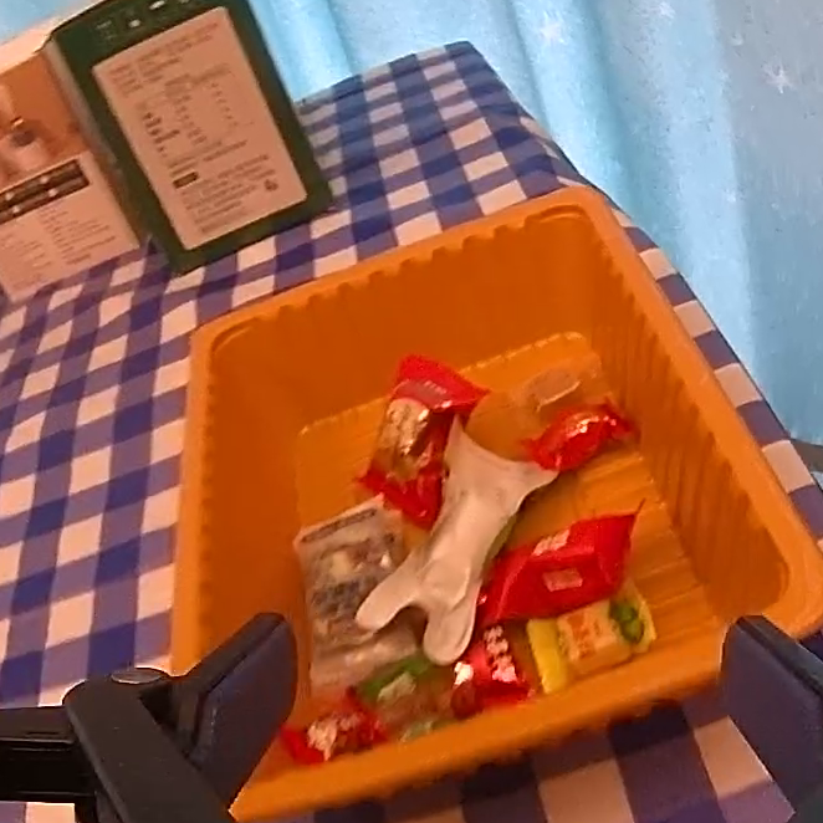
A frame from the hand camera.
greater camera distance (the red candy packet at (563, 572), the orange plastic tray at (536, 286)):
orange plastic tray
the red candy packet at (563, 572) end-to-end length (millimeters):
59
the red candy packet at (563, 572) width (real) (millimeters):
29
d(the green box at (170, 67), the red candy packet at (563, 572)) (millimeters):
417
